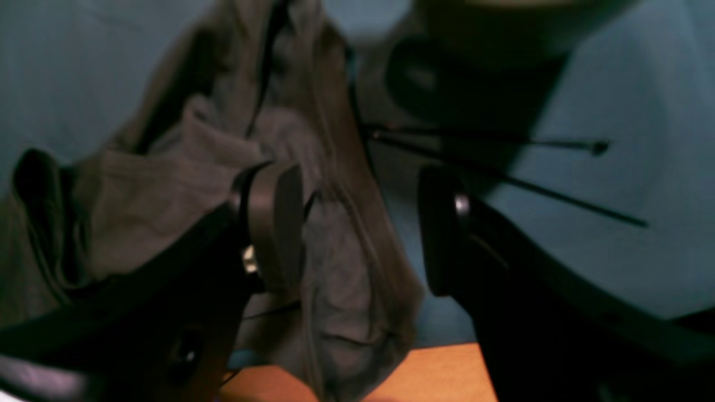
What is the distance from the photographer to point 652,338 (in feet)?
0.153

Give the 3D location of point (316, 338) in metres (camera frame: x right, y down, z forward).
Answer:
(-0.025, 0.082, 0.182)

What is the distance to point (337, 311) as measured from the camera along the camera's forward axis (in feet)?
0.620

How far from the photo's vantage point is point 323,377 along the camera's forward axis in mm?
179

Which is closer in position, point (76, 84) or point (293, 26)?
point (293, 26)

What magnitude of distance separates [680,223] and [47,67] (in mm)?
469

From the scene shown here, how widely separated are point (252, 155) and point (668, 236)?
0.731 feet

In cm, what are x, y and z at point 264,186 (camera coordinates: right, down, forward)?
(-2.6, -0.4, 8.4)

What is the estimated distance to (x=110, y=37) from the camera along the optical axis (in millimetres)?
240

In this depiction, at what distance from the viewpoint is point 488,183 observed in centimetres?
16.6

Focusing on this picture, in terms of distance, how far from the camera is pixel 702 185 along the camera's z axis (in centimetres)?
14.2

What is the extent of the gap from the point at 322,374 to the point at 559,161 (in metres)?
0.175

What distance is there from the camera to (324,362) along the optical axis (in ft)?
0.606

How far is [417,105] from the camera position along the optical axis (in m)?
0.172

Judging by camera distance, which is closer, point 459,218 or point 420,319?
point 459,218

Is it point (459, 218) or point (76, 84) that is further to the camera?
point (76, 84)

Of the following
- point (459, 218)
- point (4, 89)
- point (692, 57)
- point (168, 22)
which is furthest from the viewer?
point (4, 89)

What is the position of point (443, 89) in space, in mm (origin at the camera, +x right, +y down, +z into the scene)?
(47, -62, 168)

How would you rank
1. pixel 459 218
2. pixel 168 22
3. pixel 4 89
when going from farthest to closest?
pixel 4 89, pixel 168 22, pixel 459 218

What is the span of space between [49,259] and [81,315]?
0.931ft

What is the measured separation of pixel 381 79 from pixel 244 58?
0.270ft

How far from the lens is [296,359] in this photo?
0.608 ft

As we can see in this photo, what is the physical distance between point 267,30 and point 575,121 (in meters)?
0.169
